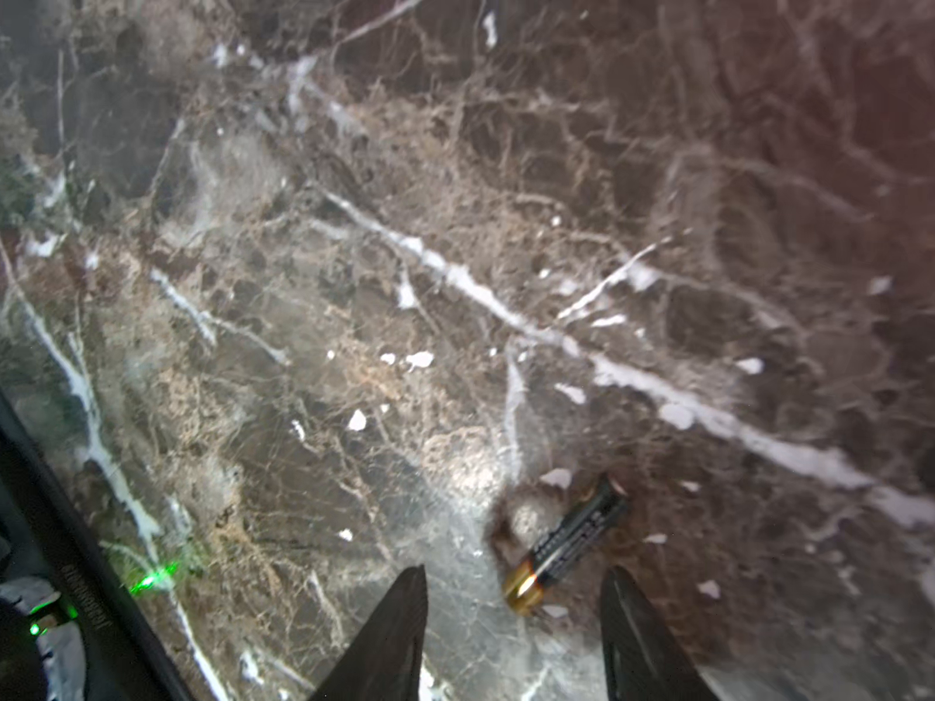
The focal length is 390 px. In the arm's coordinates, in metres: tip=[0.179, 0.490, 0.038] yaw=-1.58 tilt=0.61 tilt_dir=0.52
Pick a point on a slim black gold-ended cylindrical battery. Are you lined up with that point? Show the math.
Slim black gold-ended cylindrical battery: pixel (599, 509)
Going straight down, the gripper lands at: (526, 559)
Offset right in the picture ≈ 0.020 m
Offset up in the picture ≈ 0.014 m
Picture right, in the arm's axes = (cos(yaw), sin(yaw)) = (cos(-1.58), sin(-1.58)) = (-0.009, -1.000)
Picture up, in the arm's axes = (-sin(yaw), cos(yaw)) = (1.000, -0.009)
Move = offset right × picture right + offset up × picture up = 0.020 × (-0.009, -1.000) + 0.014 × (1.000, -0.009) = (0.014, -0.020) m
Target = tip + move = (0.179, 0.490) + (0.014, -0.020) = (0.193, 0.470) m
Length of the move = √(0.014² + (-0.020)²) = 0.024 m
Lined up (within 0.02 m)? 0.024 ≥ 0.02, so no
